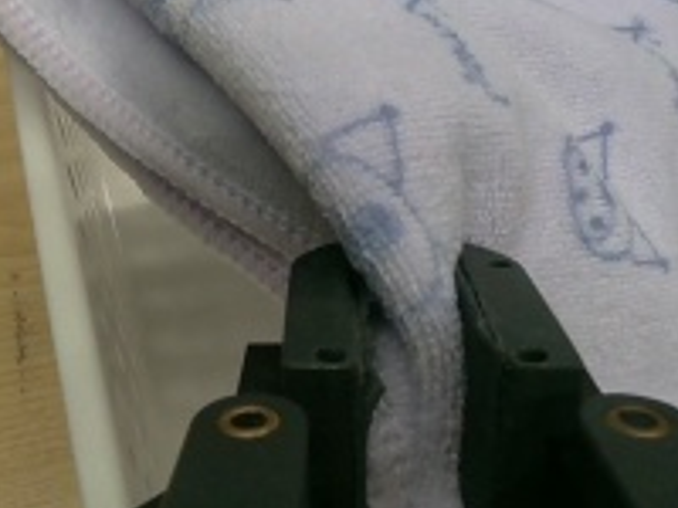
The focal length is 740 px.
- The towel @ <655, 147> is how far from the camera, in cm? Answer in a sentence.
- From the viewpoint of this photo, the towel @ <655, 147> is 13.9 centimetres away.
- What is the depth value of the basket wall @ <52, 265>, in cm? Answer in a sentence.
- The basket wall @ <52, 265> appears at a camera distance of 9.5 centimetres.
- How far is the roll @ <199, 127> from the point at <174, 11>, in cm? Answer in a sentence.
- I can't tell, because I don't see any roll.
